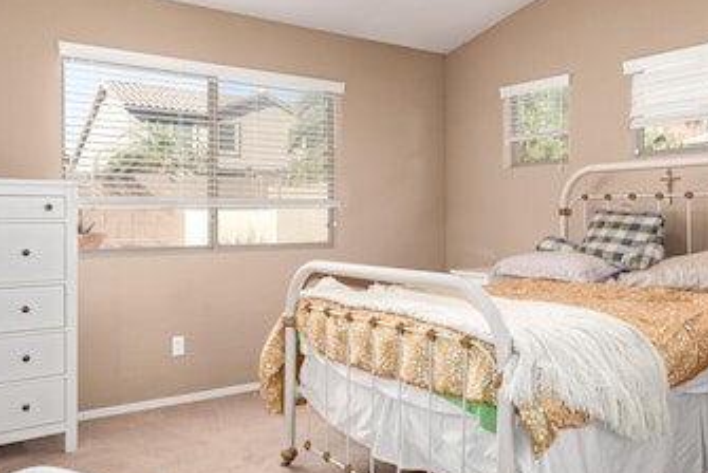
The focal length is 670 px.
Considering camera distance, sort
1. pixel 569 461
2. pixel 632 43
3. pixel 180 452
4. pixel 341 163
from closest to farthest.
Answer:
pixel 569 461 < pixel 180 452 < pixel 632 43 < pixel 341 163

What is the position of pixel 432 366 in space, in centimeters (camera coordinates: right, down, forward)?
(26, 42, 223)

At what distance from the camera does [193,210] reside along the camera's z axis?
424 cm

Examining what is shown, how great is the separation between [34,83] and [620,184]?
11.1ft

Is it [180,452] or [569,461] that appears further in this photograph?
[180,452]

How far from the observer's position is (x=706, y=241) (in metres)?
3.64

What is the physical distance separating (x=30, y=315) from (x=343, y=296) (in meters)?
1.56

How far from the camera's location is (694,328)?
7.97 feet

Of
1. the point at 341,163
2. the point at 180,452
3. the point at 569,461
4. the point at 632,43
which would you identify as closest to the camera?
the point at 569,461

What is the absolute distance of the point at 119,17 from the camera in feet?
12.7

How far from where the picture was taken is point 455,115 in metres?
5.25

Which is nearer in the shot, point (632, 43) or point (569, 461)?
point (569, 461)

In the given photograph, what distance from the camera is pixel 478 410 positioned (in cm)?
207

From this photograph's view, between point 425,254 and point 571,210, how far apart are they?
1329 millimetres

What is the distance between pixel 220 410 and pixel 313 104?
6.91 ft

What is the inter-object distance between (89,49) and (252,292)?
176 centimetres

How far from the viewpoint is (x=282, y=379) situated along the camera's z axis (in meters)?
3.11

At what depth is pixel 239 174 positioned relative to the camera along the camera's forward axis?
4387 millimetres

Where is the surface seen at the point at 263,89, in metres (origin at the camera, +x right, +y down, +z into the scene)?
(-0.60, -0.98, 4.45)

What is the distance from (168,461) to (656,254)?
2.64 m

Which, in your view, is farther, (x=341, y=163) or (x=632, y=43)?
(x=341, y=163)

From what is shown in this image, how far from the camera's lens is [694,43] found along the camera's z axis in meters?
3.63

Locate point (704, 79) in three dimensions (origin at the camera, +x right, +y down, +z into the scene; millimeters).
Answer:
(1938, -872, 3607)
